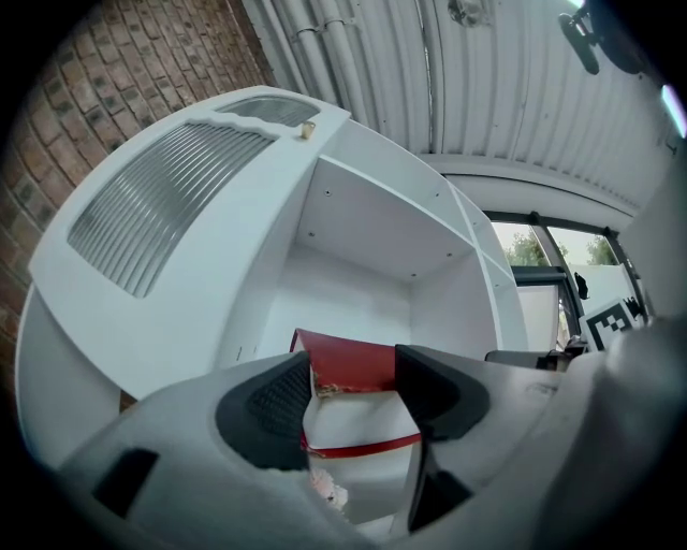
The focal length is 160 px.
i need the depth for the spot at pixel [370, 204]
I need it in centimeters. 28.3
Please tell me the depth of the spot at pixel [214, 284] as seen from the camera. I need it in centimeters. 8.6
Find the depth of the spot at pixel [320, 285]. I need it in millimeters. 393
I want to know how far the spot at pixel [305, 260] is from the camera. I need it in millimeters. 403
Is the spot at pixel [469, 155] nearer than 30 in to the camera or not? No.
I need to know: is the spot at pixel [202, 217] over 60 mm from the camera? Yes.
